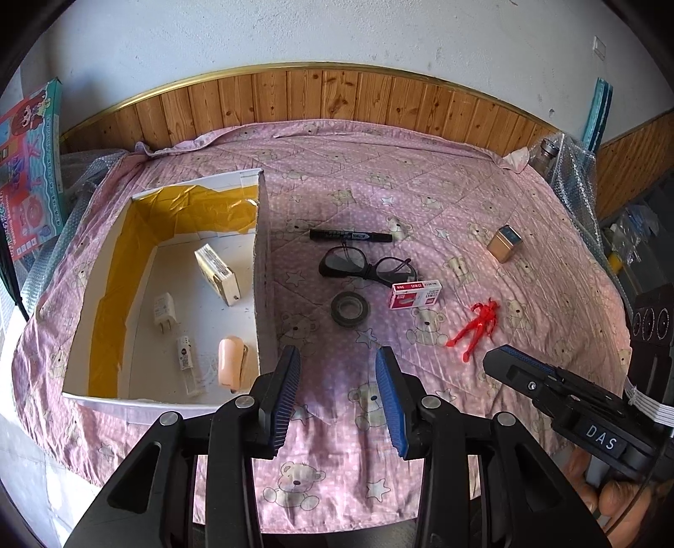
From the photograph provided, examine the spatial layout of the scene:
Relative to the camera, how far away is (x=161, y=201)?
313 mm

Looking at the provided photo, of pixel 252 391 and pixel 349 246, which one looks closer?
pixel 252 391

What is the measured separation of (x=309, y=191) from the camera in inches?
19.09

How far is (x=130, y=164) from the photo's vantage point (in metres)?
0.483

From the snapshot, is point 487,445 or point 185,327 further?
point 185,327

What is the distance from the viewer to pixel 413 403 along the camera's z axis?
7.8 centimetres

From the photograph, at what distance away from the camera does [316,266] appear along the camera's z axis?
379mm

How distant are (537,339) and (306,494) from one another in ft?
1.311

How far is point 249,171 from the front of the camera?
319mm

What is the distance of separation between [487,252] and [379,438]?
377mm

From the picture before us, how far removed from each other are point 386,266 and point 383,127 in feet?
1.623

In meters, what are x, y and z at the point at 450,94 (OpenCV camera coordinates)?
(0.327, -0.546, 0.536)

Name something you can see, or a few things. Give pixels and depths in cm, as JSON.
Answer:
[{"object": "white charger", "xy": [164, 312], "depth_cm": 29.3}, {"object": "cream carton", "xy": [217, 274], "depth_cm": 29.4}, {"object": "pink quilt", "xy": [421, 202], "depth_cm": 48.7}]

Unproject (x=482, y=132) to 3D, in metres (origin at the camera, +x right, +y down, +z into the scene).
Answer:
(0.470, -0.496, 0.630)

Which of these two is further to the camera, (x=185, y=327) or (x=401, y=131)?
(x=401, y=131)

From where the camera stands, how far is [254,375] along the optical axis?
0.914 ft

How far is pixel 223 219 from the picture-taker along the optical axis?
37.5 cm

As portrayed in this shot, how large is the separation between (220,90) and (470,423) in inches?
30.64
